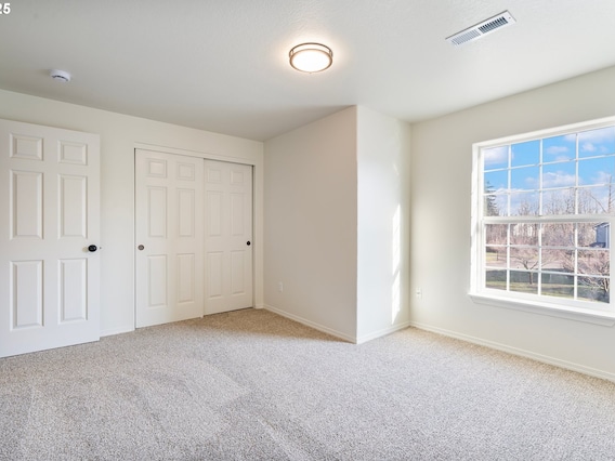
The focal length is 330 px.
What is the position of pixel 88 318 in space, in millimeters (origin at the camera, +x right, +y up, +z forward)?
(-2198, -884, 3301)

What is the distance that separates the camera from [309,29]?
6.78 ft

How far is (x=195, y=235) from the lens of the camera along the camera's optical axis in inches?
166

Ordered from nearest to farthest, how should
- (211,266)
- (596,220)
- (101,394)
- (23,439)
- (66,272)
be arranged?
(23,439) < (101,394) < (596,220) < (66,272) < (211,266)

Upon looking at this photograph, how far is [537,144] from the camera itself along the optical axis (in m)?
3.04

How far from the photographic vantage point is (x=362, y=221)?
339cm

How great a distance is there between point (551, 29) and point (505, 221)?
1725 mm

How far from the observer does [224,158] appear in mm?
4394

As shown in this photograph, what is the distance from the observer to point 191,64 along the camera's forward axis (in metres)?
2.50

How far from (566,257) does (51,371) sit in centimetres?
440

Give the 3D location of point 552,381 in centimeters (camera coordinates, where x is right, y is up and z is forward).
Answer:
(186, -115, 250)

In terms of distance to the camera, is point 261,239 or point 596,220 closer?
point 596,220

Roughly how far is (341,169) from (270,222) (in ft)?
4.97

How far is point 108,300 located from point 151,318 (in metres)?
0.52

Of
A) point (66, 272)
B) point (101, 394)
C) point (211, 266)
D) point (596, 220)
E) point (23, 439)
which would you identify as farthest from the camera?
point (211, 266)

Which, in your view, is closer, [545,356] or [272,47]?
[272,47]

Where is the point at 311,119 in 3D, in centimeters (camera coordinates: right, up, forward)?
(4, 127, 376)

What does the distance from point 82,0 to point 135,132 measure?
6.62ft

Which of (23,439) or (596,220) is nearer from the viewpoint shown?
(23,439)

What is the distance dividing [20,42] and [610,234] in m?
4.55

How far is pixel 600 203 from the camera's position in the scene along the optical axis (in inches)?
106

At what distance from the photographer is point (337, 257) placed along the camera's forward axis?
3.55 m

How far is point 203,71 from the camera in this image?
8.60 ft
